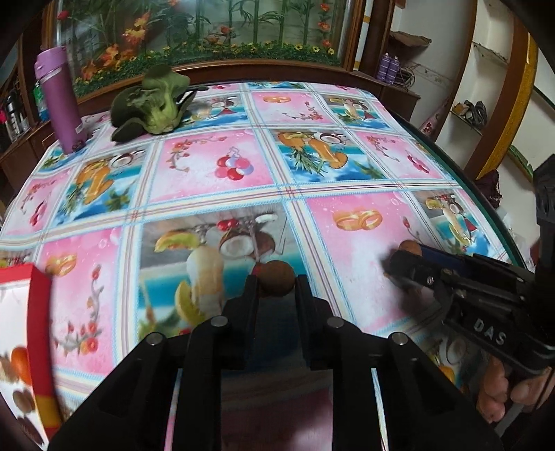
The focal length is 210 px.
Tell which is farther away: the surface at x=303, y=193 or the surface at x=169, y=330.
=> Of the surface at x=303, y=193 and the surface at x=169, y=330, the one with the larger depth is the surface at x=303, y=193.
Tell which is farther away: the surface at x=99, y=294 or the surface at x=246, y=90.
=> Of the surface at x=99, y=294 and the surface at x=246, y=90, the one with the larger depth is the surface at x=246, y=90.
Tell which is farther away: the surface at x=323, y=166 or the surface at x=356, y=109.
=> Of the surface at x=323, y=166 and the surface at x=356, y=109, the one with the larger depth is the surface at x=356, y=109.
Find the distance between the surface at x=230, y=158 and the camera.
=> The depth at the surface at x=230, y=158 is 21.8 centimetres.
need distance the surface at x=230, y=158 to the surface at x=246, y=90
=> The direct distance between the surface at x=230, y=158 and the surface at x=246, y=90 works out to 23.5 centimetres.
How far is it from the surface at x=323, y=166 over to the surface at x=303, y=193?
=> Between the surface at x=323, y=166 and the surface at x=303, y=193, the distance is 5.6 centimetres.
